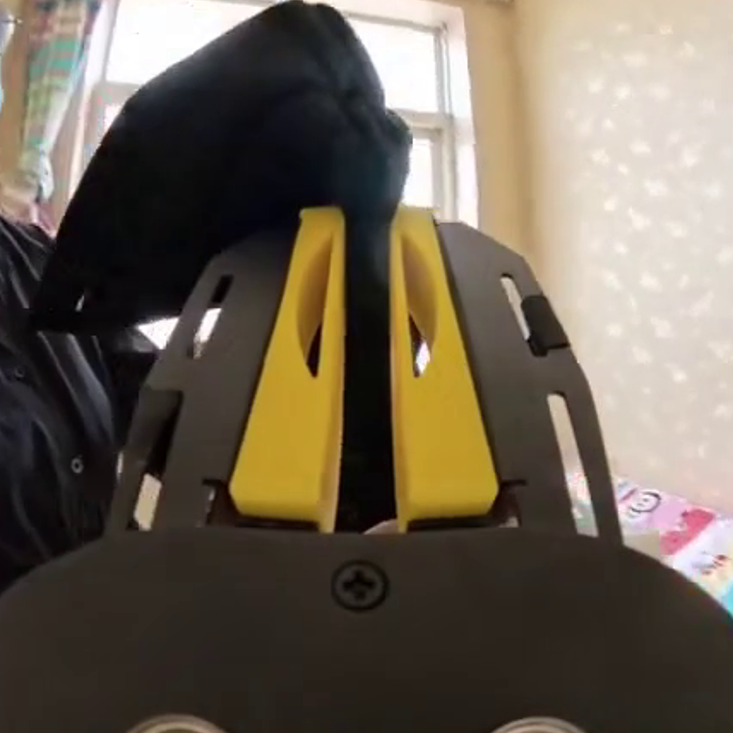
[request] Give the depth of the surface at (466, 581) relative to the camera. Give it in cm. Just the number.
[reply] 5.5
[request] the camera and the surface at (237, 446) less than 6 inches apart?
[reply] Yes.
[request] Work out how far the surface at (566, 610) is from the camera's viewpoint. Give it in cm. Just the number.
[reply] 5.2
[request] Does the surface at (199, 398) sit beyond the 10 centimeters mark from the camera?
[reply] No.
